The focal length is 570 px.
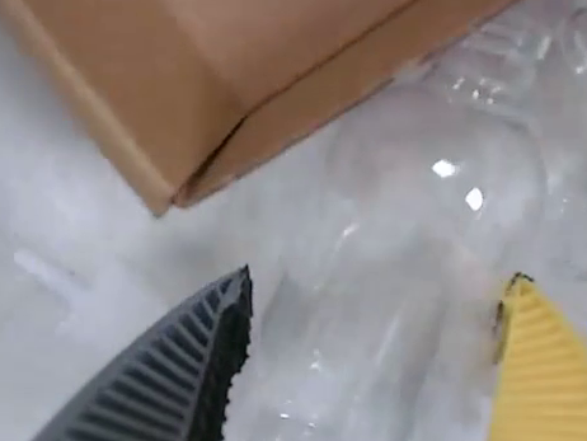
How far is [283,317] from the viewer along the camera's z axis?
5.67 inches

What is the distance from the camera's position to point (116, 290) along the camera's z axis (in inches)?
5.84

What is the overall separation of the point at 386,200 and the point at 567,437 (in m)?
0.068

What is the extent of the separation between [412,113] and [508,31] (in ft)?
0.088

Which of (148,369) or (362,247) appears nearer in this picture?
(148,369)

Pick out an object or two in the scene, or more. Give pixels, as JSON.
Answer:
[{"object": "clear bottle", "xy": [426, 187]}]

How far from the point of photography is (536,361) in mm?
100

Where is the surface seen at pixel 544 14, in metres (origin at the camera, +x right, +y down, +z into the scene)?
(0.054, -0.045, 0.123)

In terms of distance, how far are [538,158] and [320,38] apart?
5.8 centimetres

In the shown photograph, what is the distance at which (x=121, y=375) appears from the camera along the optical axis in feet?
0.316

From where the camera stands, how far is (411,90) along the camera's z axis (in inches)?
5.16

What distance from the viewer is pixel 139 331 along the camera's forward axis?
0.497ft

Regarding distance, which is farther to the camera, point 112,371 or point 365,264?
point 365,264

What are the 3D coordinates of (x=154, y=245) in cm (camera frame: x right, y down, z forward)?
(-3.5, 0.6, 14.4)

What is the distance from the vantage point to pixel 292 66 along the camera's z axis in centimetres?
13.1

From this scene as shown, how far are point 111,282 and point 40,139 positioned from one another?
39 millimetres

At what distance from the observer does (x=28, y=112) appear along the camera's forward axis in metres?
0.134
